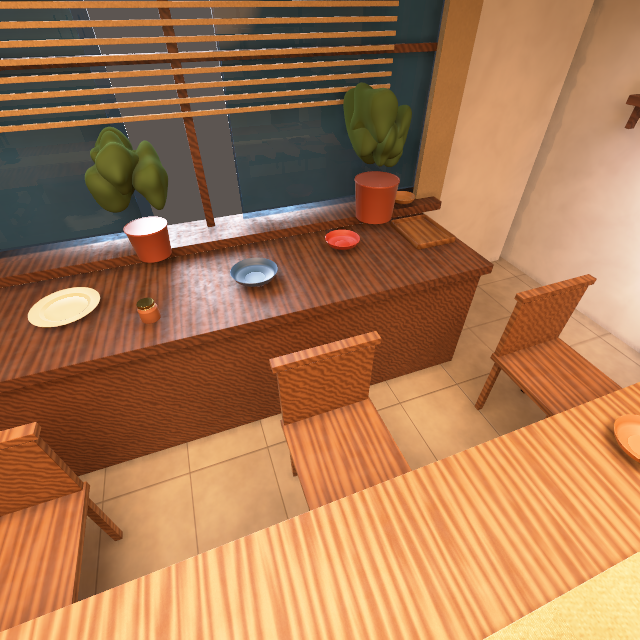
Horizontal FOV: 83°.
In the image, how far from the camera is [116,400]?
177.7 centimetres

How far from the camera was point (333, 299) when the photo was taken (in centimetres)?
186.3

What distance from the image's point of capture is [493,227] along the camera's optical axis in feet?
11.157

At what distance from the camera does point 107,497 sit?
193.4cm

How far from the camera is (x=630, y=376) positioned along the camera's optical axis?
100.19 inches

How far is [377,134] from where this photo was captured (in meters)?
1.938

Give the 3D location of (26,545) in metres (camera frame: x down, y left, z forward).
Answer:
(0.832, 1.083, 1.327)

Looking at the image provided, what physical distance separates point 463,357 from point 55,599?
2545 mm

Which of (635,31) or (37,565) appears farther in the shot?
(635,31)

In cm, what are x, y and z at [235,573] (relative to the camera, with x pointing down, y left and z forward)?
(72.6, 24.2, 103.1)

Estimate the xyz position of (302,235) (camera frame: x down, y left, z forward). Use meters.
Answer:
(-0.561, 0.116, 2.386)

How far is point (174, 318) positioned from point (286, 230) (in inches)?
37.14

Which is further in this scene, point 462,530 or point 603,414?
point 603,414

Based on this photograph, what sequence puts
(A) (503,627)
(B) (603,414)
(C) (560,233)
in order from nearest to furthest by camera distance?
(A) (503,627) → (B) (603,414) → (C) (560,233)

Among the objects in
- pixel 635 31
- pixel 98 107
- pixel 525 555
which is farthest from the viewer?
pixel 635 31

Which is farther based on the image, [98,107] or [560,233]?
[560,233]

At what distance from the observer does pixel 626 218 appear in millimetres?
2587

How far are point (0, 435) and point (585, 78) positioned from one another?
395.5 centimetres

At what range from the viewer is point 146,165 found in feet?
5.444

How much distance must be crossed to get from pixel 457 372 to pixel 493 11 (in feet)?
7.592

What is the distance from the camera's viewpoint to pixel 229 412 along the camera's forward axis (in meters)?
2.139

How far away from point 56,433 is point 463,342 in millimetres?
2660

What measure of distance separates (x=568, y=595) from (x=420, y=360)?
1608 millimetres
